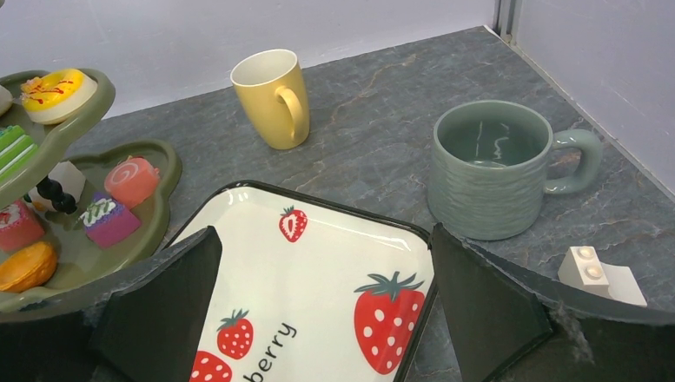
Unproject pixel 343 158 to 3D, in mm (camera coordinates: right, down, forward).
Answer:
(7, -39, 447)

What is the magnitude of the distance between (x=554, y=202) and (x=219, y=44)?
1.739ft

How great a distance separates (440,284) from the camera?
5.50 inches

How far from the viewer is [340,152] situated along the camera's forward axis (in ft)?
1.49

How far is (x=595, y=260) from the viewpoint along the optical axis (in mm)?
264

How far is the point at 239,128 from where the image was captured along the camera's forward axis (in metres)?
0.54

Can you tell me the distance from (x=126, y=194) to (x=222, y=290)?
0.632 feet

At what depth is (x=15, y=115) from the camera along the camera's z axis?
1.200 feet

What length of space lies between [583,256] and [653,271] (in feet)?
0.25

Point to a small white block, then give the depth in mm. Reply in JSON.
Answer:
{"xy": [600, 274], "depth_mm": 255}

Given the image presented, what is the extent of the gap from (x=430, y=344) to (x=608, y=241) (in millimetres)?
174

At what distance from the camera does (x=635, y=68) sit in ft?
1.32

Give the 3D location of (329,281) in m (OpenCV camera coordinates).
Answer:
(-0.007, 0.080, 0.332)

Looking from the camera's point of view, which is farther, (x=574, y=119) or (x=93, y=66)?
(x=93, y=66)

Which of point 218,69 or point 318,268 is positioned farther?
point 218,69

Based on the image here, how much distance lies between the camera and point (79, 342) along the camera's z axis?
6.5 centimetres

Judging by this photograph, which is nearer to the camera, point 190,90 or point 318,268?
point 318,268

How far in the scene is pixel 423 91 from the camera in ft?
1.67
